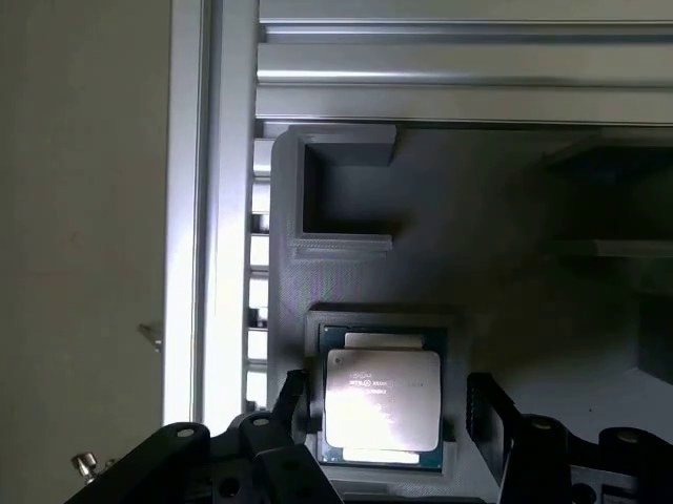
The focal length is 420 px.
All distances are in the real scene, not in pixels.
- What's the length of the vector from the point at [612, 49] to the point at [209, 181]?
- 168 millimeters
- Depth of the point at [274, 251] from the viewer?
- 164 millimeters
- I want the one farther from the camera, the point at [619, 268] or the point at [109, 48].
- The point at [109, 48]
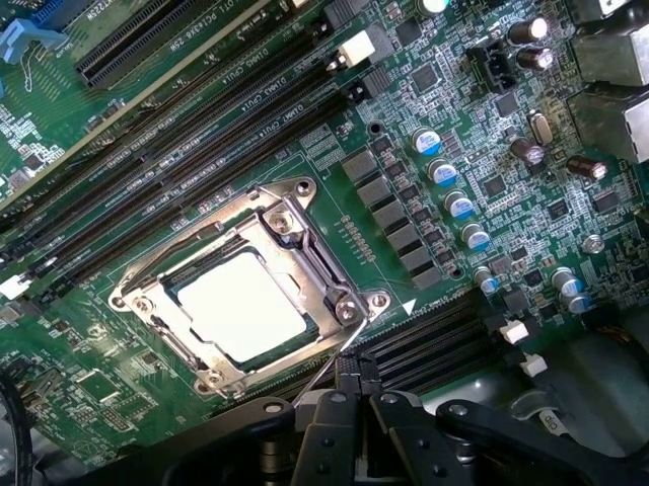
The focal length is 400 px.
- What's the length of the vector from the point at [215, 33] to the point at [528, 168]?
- 112 millimeters
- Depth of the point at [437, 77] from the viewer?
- 126 millimeters
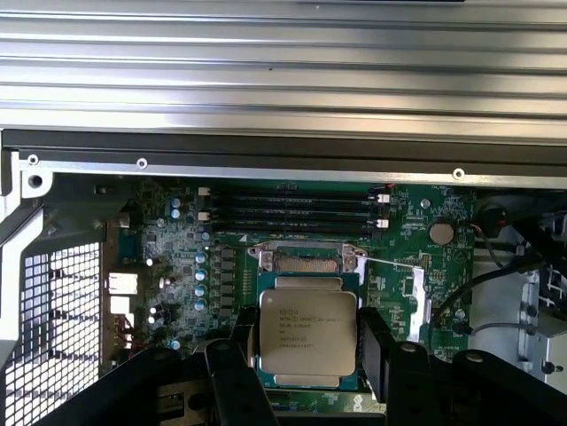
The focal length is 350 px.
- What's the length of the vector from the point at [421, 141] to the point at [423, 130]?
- 192 millimeters
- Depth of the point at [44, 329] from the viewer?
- 326 millimeters
